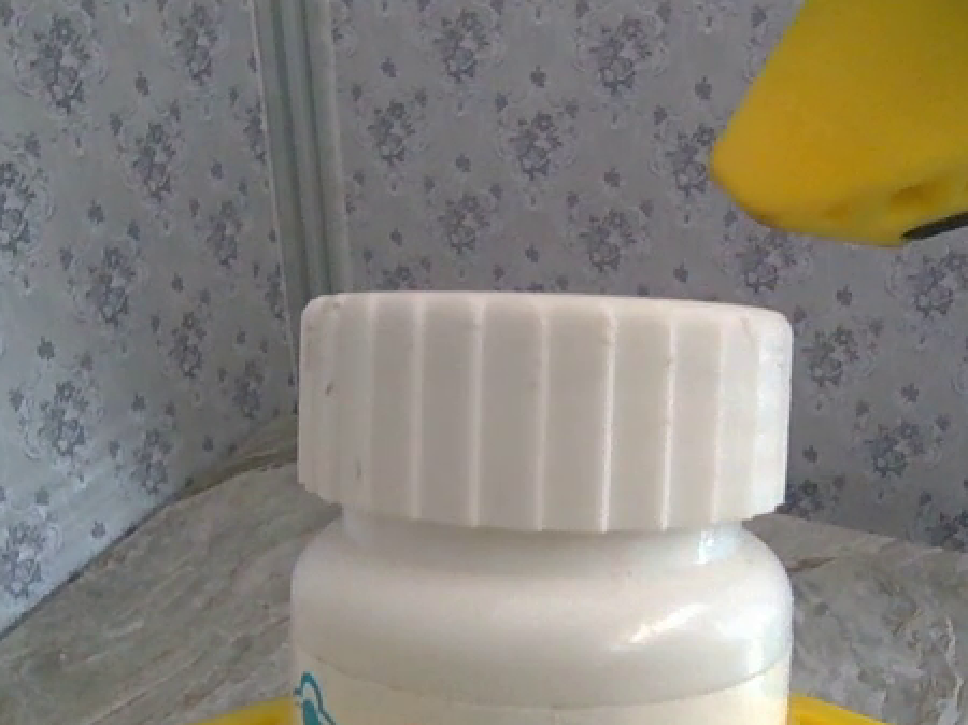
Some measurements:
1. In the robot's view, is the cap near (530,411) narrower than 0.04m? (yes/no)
Yes
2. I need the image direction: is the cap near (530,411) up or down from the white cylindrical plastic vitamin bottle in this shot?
up
